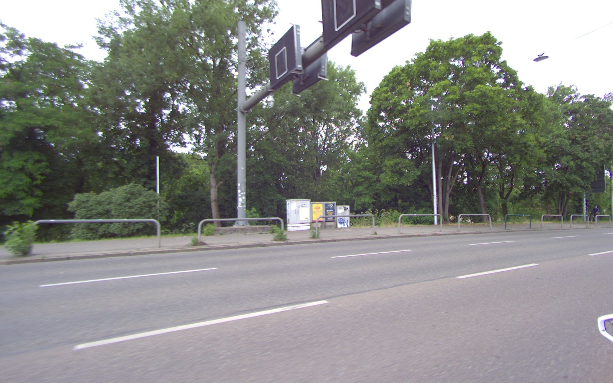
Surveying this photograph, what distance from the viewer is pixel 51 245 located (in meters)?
9.17

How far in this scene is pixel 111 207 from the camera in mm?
12279

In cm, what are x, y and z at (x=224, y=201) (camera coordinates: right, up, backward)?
(-715, -64, -2669)

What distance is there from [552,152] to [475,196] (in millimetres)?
10117

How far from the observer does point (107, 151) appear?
1950 centimetres

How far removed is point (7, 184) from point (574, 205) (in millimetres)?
49911

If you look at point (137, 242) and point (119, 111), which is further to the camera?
point (119, 111)

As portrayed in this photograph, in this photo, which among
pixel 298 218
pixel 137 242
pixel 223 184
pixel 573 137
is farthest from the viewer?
pixel 573 137

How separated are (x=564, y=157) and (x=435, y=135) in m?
17.3

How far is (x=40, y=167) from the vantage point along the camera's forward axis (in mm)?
17688

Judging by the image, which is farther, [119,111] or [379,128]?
[379,128]

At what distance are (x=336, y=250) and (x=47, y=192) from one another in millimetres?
19632

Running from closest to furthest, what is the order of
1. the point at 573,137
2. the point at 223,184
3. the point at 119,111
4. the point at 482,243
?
the point at 482,243, the point at 119,111, the point at 223,184, the point at 573,137

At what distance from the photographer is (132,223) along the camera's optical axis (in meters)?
12.5

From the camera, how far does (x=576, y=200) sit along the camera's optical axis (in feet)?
117

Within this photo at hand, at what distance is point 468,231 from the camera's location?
634 inches

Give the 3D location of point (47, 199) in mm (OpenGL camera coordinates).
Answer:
(-15712, -312, -18857)

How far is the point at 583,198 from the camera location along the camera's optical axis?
35.3m

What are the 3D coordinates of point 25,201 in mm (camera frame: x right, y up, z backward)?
(-15496, -413, -17195)

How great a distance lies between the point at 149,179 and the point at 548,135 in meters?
34.6

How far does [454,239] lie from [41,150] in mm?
22816

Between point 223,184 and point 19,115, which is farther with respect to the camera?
point 223,184

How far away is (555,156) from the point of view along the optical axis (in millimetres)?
34052
